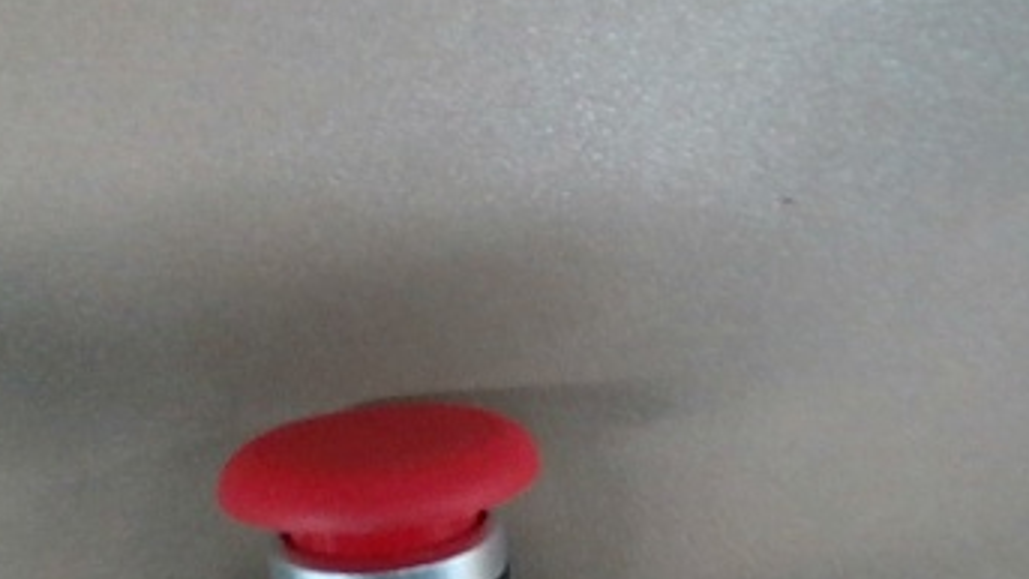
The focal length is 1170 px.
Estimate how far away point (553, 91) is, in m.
0.152
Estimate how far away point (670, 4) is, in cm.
15.1
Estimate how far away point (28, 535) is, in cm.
16.1
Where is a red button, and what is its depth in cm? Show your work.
Location: (385, 484)
Edge pixels: (220, 486), (526, 486)
Size in pixels = 526 − 220 = 306 px
Real size ≈ 3.8 cm
Distance from the camera = focal length × real size ÷ size in pixels = 1170 × 3.8 ÷ 306 = 14.5 cm
